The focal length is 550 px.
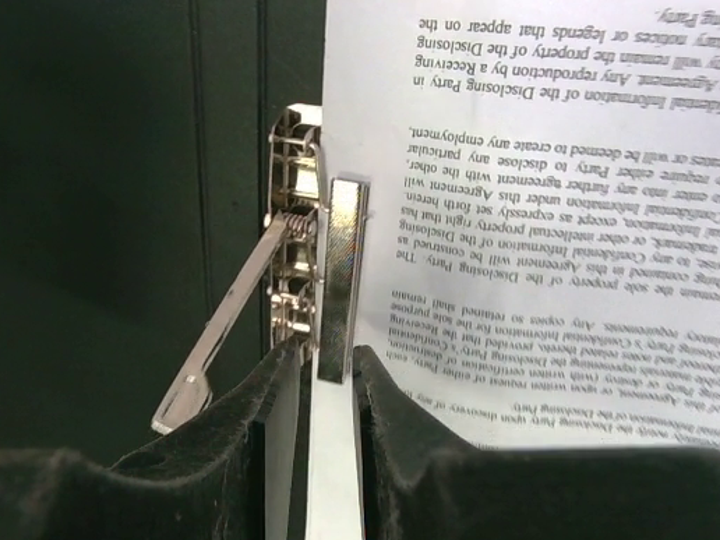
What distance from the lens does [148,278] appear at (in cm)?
18.7

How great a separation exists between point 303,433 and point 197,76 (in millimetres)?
125

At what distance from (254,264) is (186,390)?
3.8 cm

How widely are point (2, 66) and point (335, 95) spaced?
10.9 cm

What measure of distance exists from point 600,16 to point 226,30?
0.093 m

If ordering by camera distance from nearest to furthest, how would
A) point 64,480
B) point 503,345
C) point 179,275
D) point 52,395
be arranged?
point 64,480
point 503,345
point 179,275
point 52,395

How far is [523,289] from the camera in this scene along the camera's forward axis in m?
0.155

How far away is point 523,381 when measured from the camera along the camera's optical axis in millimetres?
167

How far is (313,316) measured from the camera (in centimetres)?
17.4

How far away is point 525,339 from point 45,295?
0.570 feet

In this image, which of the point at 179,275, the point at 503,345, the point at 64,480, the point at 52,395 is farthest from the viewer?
the point at 52,395

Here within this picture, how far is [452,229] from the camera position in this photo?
15.3 cm

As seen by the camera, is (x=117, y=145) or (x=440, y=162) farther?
(x=117, y=145)

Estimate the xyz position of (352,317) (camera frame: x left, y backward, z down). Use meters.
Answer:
(0.002, -0.171, 0.015)

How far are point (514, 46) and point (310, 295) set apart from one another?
0.089 metres

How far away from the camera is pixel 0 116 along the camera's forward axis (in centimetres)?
17.5

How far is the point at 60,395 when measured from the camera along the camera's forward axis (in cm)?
22.5

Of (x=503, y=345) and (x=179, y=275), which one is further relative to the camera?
(x=179, y=275)

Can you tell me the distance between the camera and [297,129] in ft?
0.500

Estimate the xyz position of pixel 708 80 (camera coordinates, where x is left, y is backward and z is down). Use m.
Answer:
(-0.079, -0.125, -0.043)

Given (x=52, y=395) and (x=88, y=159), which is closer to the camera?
(x=88, y=159)

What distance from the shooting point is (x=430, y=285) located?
0.162m

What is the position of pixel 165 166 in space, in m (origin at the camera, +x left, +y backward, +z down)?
(0.060, -0.168, -0.032)
